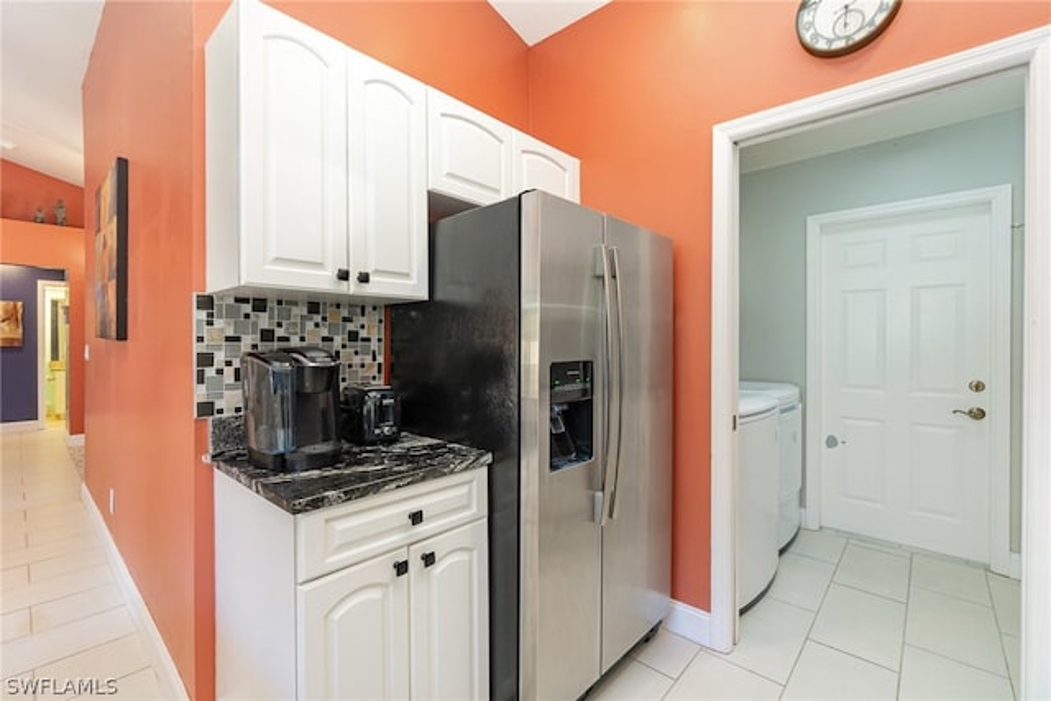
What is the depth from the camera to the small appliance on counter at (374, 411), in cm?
165.4
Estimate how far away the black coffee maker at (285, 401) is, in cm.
134.9
